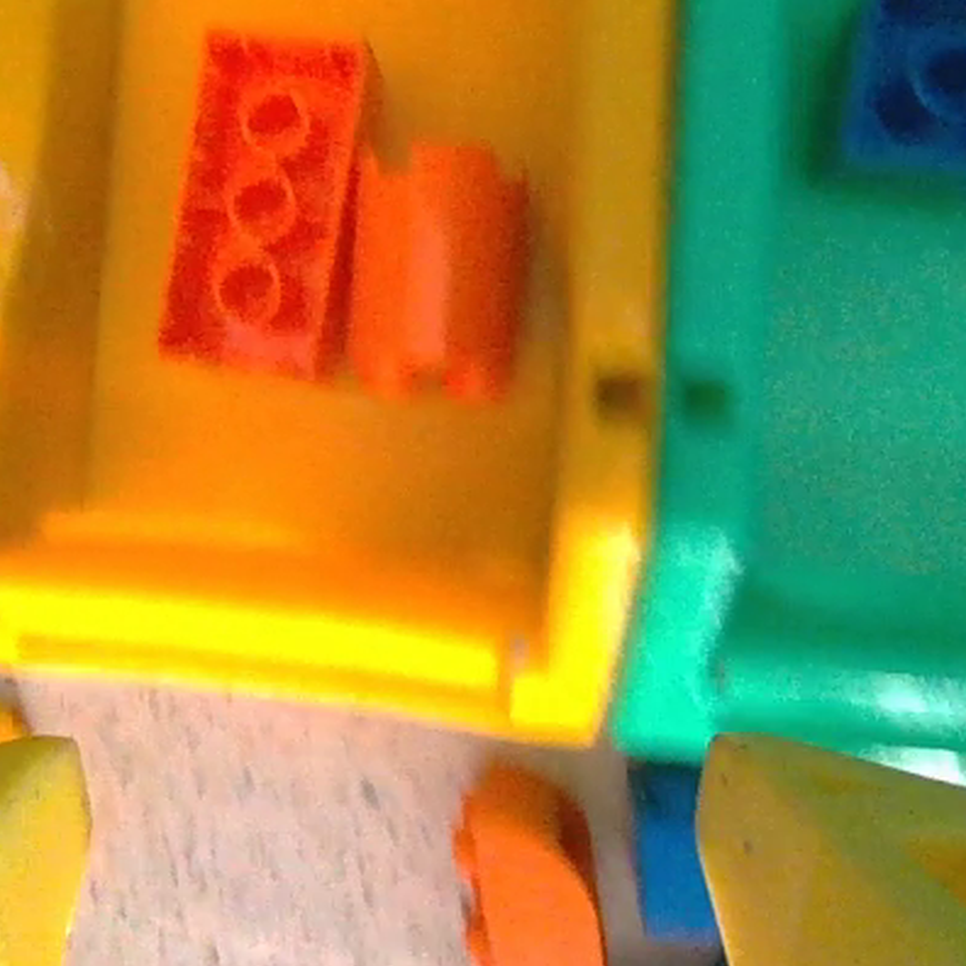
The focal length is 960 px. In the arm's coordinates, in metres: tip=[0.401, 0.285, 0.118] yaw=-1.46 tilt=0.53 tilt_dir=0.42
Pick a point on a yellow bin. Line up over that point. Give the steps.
Yellow bin: pixel (71, 503)
Going straight down, the gripper lands at: (456, 665)
Offset right in the picture ≈ -0.083 m
Offset up in the picture ≈ 0.025 m
Picture right, in the arm's axes = (cos(yaw), sin(yaw)) = (cos(-1.46), sin(-1.46)) = (0.111, -0.994)
Picture up, in the arm's axes = (-sin(yaw), cos(yaw)) = (0.994, 0.111)
Move = offset right × picture right + offset up × picture up = -0.083 × (0.111, -0.994) + 0.025 × (0.994, 0.111) = (0.016, 0.085) m
New position = tip + move = (0.401, 0.285) + (0.016, 0.085) = (0.417, 0.370) m
Distance to move = √(0.016² + 0.085²) = 0.086 m
Lined up before the move (within 0.02 m)? 0.086 ≥ 0.02, so no
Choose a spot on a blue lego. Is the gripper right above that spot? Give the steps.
Blue lego: pixel (955, 79)
Going straight down, the gripper lands at: (456, 665)
Offset right in the picture ≈ 0.084 m
Offset up in the picture ≈ 0.096 m
Picture right, in the arm's axes = (cos(yaw), sin(yaw)) = (cos(-1.46), sin(-1.46)) = (0.111, -0.994)
Picture up, in the arm's axes = (-sin(yaw), cos(yaw)) = (0.994, 0.111)
Move = offset right × picture right + offset up × picture up = 0.084 × (0.111, -0.994) + 0.096 × (0.994, 0.111) = (0.105, -0.073) m
New position = tip + move = (0.401, 0.285) + (0.105, -0.073) = (0.506, 0.212) m
Distance to move = √(0.105² + (-0.073)²) = 0.128 m
Lined up (within 0.02 m)? 0.128 ≥ 0.02, so no
